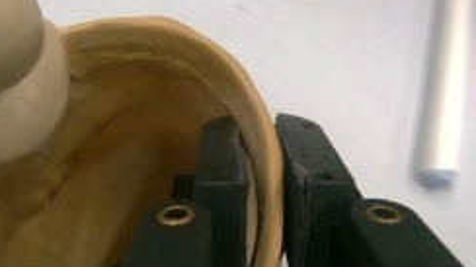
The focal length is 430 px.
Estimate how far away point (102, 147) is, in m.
0.115
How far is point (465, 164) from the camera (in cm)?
17.5
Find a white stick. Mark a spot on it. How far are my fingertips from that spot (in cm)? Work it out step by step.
Where the fingertips would meet: pixel (252, 161), depth ≈ 10.8 cm
White stick: pixel (439, 135), depth ≈ 16.9 cm
Forward = object depth - fingertip depth = 16.9 - 10.8 = 6.1 cm
Right of the fingertips ≈ 7.8 cm
Down from the fingertips ≈ -1.3 cm
Straight-line distance = sqrt(forward^2 + right^2 + down^2) = sqrt(6.1^2 + 7.8^2 + (-1.3)^2) = 10.0 cm
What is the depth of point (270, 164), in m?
0.082
